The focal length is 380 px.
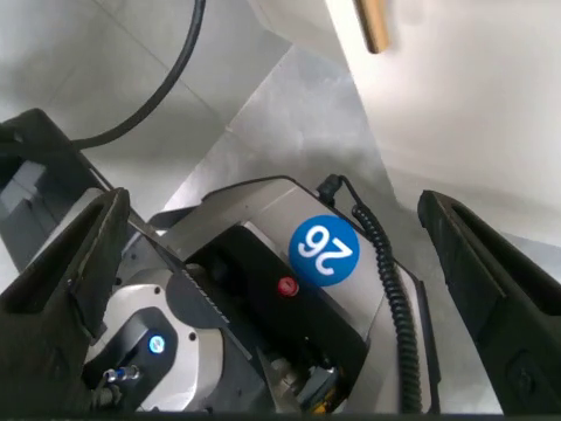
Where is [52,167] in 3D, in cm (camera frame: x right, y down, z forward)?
(-26.5, -5.0, 41.8)

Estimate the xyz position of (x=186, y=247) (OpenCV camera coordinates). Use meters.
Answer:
(-0.155, 0.060, 0.612)

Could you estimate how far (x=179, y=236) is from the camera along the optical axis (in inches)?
24.67

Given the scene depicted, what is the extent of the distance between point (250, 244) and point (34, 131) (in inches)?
12.44

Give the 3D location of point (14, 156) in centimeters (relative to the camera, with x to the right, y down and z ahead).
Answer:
(-30.9, -6.3, 41.4)

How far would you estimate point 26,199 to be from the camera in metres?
0.414

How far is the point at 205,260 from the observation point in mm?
580

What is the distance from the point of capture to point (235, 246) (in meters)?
0.560

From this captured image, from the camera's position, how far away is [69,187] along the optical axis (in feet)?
1.320

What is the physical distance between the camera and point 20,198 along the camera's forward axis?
0.416 m

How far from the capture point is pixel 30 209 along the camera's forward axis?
1.340 feet

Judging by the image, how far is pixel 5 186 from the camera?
42.6 cm

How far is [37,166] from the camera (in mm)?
423
